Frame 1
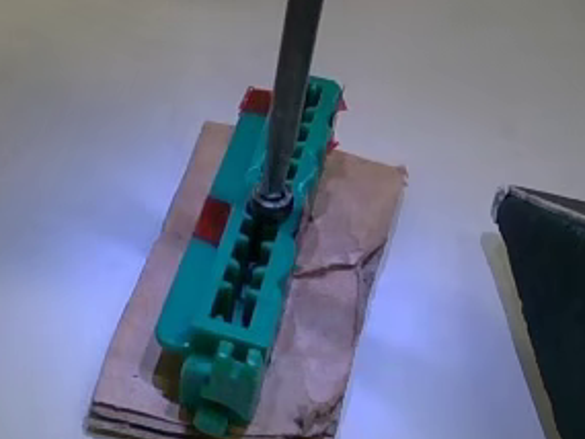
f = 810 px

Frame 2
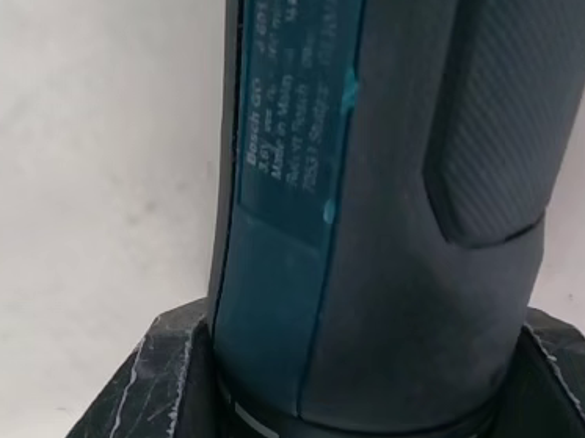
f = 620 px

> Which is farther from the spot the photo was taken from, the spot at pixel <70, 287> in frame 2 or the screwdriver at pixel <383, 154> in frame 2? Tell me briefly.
My answer is the spot at pixel <70, 287> in frame 2.
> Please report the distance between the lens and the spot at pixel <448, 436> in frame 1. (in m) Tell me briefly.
It's 0.096 m away.
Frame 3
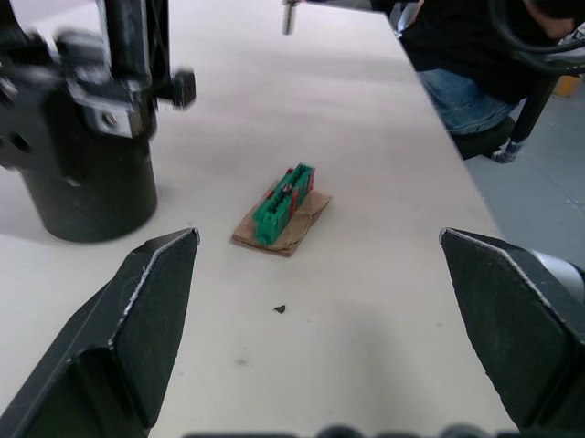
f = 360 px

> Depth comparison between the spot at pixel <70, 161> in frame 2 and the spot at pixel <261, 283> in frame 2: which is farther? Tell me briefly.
The spot at pixel <70, 161> in frame 2, it's more distant.
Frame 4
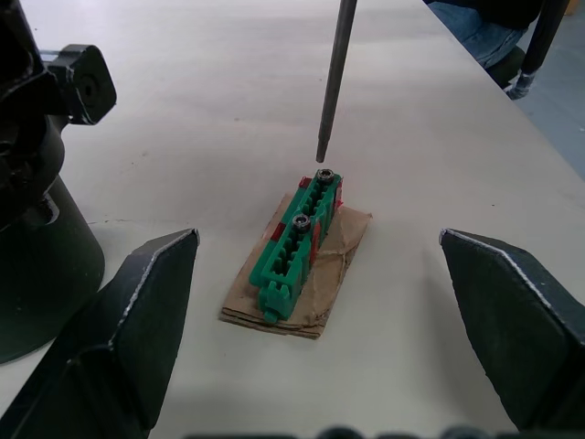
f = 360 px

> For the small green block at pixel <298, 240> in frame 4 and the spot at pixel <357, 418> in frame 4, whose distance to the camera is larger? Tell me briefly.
The small green block at pixel <298, 240> in frame 4 lies farther out.
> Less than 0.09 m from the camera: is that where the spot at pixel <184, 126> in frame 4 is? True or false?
false
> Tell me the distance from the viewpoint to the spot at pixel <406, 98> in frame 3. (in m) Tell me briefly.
Its depth is about 0.314 m.
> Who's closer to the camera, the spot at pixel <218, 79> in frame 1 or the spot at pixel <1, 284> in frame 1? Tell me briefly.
the spot at pixel <1, 284> in frame 1
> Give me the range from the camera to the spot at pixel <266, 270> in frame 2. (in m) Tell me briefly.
I'd estimate 0.068 m.
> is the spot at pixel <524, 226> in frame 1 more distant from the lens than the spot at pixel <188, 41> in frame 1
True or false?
false
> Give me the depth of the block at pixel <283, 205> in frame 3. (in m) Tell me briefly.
I'd say 0.155 m.
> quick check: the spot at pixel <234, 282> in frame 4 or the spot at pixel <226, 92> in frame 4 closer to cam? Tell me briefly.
The spot at pixel <234, 282> in frame 4, by the look of it.
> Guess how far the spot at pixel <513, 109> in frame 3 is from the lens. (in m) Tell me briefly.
It's roughly 0.950 m from the lens.
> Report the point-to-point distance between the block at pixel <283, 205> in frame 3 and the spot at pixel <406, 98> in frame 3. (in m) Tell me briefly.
Best guess: 0.213 m.
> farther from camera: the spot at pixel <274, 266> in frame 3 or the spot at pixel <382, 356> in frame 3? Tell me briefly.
The spot at pixel <274, 266> in frame 3 is the farther one.
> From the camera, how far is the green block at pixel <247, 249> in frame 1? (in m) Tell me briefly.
It's about 0.097 m away.
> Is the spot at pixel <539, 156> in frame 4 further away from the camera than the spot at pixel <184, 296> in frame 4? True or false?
true
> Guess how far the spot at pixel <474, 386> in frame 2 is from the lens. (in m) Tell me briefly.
The spot at pixel <474, 386> in frame 2 sits about 0.072 m away.
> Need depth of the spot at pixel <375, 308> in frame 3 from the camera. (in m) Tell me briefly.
Its depth is about 0.133 m.
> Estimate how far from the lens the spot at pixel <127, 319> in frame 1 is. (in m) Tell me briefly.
That's 0.098 m.
